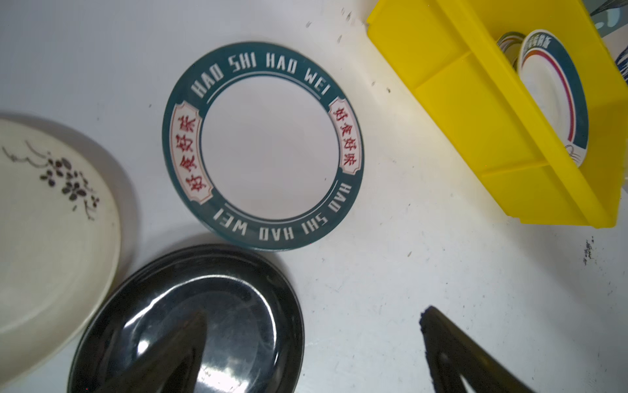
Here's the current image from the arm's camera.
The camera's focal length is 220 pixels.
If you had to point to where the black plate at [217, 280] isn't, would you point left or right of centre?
right

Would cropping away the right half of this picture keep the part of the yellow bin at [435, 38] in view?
no

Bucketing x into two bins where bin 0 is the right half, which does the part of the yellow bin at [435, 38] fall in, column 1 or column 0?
column 0

